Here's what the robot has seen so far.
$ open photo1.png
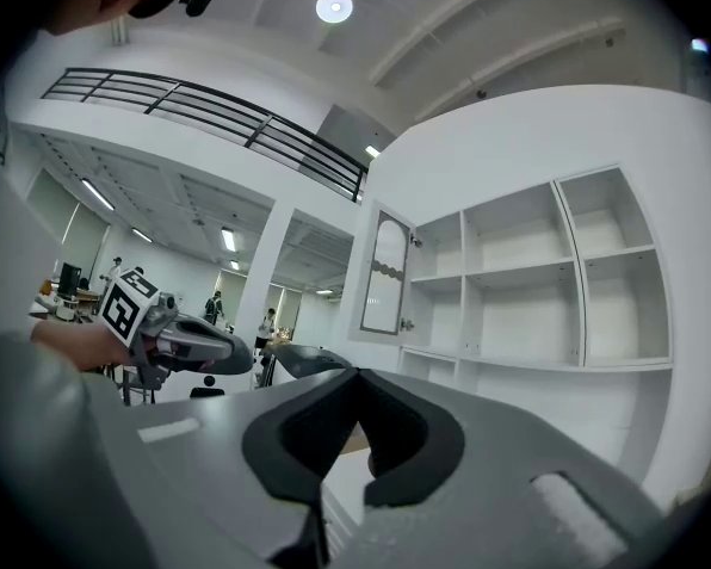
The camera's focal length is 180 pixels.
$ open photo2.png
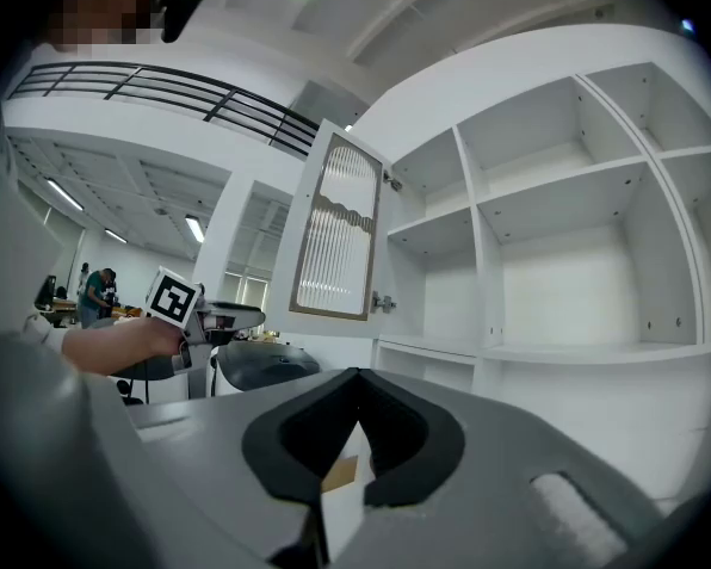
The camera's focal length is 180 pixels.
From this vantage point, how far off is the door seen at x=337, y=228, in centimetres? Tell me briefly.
45 centimetres from the camera.
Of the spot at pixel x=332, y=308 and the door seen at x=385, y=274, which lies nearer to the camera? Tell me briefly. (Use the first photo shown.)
Going with the door seen at x=385, y=274.
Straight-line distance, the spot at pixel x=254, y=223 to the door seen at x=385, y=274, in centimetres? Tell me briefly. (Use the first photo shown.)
My estimate is 259 centimetres.
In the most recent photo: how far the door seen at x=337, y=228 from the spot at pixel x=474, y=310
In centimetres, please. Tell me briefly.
Roughly 47 centimetres.
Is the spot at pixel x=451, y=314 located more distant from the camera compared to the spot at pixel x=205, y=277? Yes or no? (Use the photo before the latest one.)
No
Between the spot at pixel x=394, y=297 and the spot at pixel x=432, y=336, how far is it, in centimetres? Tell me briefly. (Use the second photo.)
Best guess: 21 centimetres.
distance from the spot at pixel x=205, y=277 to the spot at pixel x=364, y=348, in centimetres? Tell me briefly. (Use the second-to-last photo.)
Somewhere around 554 centimetres.
